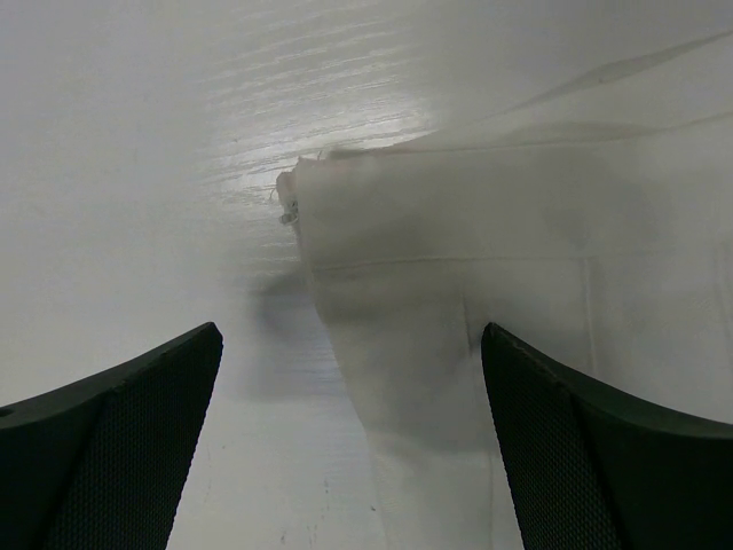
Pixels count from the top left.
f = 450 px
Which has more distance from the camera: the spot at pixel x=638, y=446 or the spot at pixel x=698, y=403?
spot at pixel x=698, y=403
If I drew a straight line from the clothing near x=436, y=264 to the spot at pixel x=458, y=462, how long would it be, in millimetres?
81
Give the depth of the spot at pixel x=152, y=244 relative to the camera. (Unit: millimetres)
169
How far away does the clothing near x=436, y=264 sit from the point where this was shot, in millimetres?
148
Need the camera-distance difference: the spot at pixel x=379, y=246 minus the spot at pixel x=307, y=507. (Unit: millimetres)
-48
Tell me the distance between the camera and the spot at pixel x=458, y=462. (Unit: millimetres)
174
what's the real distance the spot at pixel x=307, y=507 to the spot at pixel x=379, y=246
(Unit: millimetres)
126
